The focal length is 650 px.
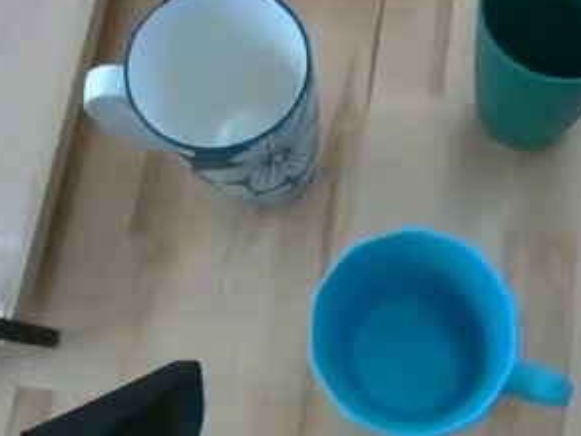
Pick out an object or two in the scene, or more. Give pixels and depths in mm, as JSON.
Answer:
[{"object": "blue mug", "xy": [410, 335], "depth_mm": 347}]

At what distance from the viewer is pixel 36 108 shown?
1.251ft

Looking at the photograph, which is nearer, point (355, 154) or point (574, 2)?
point (574, 2)

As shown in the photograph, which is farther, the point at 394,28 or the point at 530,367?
the point at 394,28

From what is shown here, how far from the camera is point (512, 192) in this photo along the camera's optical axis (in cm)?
36.9

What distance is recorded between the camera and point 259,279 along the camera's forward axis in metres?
0.377

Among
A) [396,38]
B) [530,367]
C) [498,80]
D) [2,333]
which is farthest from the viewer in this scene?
[396,38]

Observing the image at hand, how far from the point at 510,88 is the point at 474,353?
0.133 meters

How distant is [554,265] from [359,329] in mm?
118

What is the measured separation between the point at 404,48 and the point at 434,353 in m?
0.191

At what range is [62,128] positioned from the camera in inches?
14.76

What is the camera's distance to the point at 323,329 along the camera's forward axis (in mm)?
280

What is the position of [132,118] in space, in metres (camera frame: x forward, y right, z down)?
(0.325, -0.074, -0.046)

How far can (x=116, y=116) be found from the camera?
326mm

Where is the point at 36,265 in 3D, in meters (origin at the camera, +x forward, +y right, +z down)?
(0.362, -0.133, 0.027)

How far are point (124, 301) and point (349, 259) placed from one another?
0.549 ft

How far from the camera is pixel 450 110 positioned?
39.1 centimetres

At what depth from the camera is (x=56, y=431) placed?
80 mm
